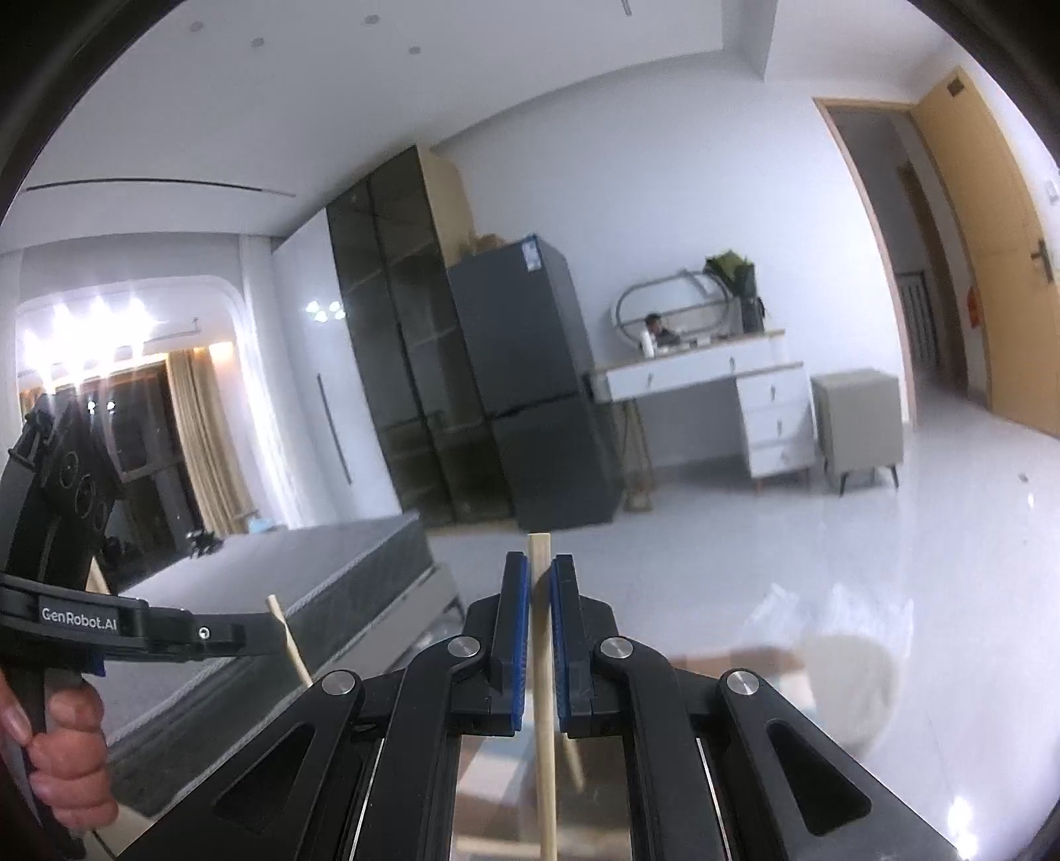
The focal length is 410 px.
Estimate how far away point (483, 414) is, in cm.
203.7
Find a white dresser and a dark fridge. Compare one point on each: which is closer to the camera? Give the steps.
White dresser: at (774, 396), depth ≈ 155.2 cm
Dark fridge: at (513, 294), depth ≈ 172.3 cm
Compare the depths: 155.2 < 172.3
Closer: white dresser
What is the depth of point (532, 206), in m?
2.037
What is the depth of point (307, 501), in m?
2.473
